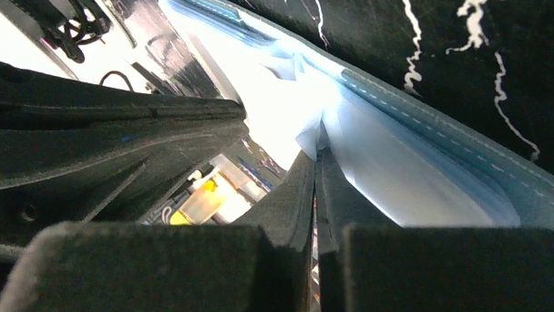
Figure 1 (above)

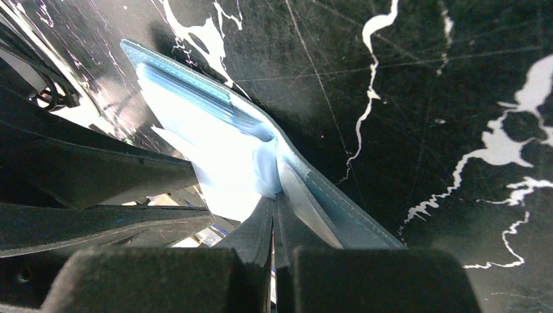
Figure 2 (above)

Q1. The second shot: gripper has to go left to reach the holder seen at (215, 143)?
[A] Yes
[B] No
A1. [A] Yes

